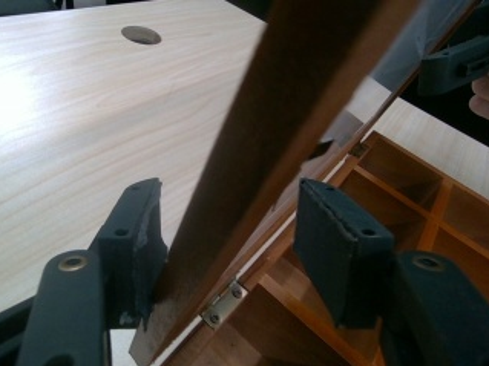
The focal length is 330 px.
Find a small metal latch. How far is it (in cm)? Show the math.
Pixel: (226, 302)
Edge pixels: (206, 323), (241, 288)
Size in the image = sqrt((241 - 206)^2 + (323 - 288)^2) = 49 px
Real size ≈ 2.2 cm
Distance from the camera = focal length * real size / size in the image = 330 * 2.2 / 49 = 14.8 cm
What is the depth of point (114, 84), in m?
0.325
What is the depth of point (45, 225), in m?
0.205
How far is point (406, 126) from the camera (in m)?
0.420
